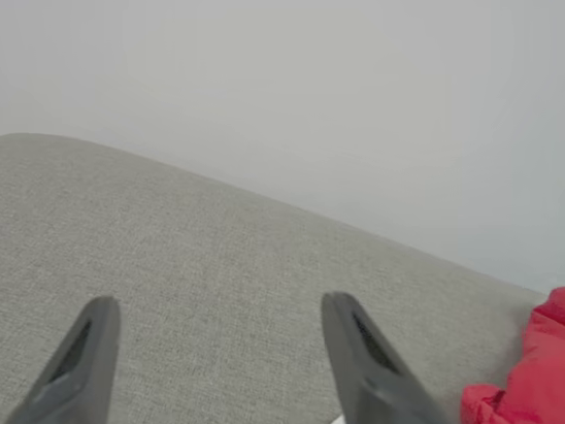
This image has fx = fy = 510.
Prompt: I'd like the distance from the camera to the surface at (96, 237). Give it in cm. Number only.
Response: 34.4

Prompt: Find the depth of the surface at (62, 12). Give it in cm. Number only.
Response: 58.3

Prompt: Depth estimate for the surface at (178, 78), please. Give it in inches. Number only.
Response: 24.1

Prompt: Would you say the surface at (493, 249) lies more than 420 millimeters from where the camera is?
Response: yes

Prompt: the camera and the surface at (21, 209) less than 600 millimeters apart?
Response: yes

